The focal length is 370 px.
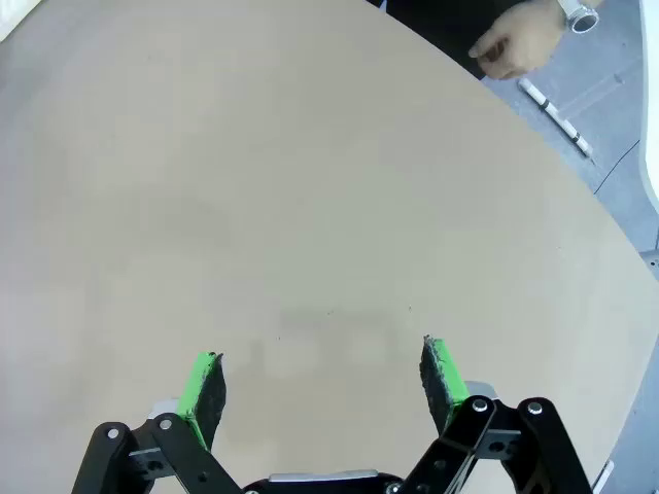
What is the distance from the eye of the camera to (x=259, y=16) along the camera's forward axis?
283mm

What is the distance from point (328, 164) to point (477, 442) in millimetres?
228

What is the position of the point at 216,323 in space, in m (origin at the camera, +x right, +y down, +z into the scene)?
(-0.078, 0.047, 0.244)

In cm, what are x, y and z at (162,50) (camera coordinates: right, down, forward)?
(-14.5, -17.6, 26.3)

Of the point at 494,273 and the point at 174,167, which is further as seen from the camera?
the point at 494,273

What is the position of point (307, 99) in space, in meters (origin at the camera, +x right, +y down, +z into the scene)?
(-0.018, -0.125, 0.278)

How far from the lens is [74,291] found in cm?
22.7

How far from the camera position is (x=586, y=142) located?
1270 mm

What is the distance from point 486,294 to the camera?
0.930ft

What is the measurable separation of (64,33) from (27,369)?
1.028 feet

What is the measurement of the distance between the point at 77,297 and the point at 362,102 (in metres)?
0.271

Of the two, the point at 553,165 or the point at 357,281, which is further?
the point at 553,165

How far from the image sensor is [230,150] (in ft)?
0.859

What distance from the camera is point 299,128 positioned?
0.274 metres

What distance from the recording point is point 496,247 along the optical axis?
0.955ft

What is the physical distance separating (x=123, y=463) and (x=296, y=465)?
19.2cm

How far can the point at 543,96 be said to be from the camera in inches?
49.26

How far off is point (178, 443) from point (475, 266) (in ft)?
0.849

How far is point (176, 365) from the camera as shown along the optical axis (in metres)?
0.235

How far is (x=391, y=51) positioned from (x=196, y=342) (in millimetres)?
294
